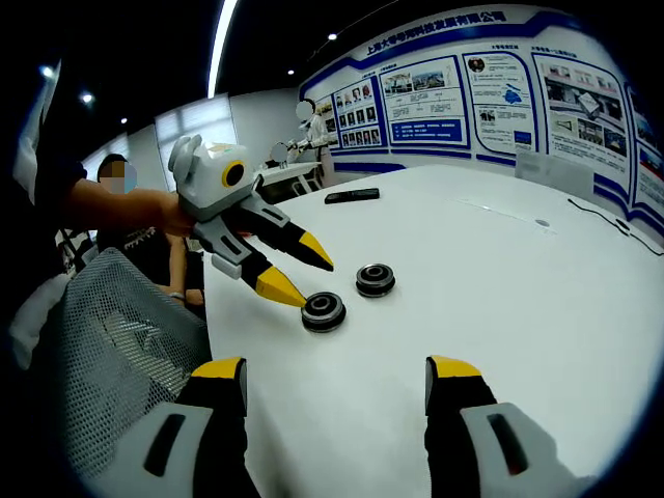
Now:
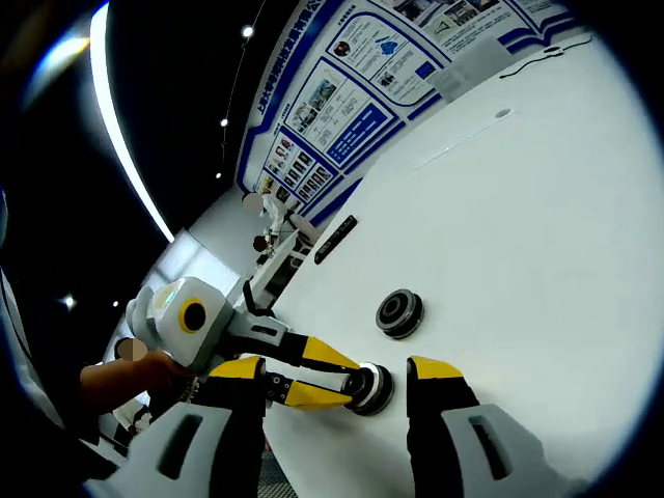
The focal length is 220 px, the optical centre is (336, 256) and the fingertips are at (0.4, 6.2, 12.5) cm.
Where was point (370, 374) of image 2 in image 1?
[335, 302]
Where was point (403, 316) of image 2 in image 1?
[377, 282]
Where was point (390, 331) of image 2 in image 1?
[361, 285]
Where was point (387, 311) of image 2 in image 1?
[369, 272]
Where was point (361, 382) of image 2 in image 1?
[324, 304]
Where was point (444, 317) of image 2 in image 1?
[402, 302]
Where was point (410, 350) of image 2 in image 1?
[366, 306]
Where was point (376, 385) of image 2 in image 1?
[333, 313]
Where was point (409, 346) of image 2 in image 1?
[368, 304]
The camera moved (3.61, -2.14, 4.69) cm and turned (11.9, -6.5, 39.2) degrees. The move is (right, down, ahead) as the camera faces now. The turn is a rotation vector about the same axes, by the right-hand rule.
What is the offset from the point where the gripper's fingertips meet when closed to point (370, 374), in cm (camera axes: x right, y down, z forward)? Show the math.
Match in image 1: (335, 302)
Lens distortion: too large to triangulate
Estimated depth: about 14.5 cm
Right of the camera: about 2.6 cm
Down from the camera: about 8.7 cm
Offset = (right, down, depth) - fingertips = (2.6, 8.7, 14.5) - (0.4, 6.2, 12.5) = (2.2, 2.5, 2.0) cm
Between the fingers? no
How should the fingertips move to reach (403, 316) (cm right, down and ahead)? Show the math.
Match in image 1: (377, 282)
Lens distortion: too large to triangulate
Estimated depth: about 16.5 cm
Right of the camera: about 5.3 cm
Down from the camera: about 4.8 cm
Offset = (right, down, depth) - fingertips = (5.3, 4.8, 16.5) - (0.4, 6.2, 12.5) = (4.9, -1.4, 4.0) cm
Between the fingers? no
